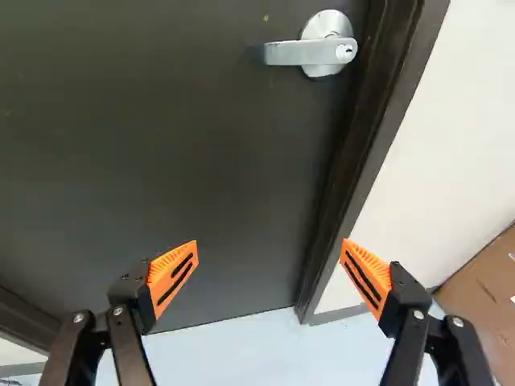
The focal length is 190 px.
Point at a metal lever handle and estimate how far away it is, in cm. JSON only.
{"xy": [331, 50], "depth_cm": 24.1}
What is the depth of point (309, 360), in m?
0.814
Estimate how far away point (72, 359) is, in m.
0.080
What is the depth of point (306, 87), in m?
0.331
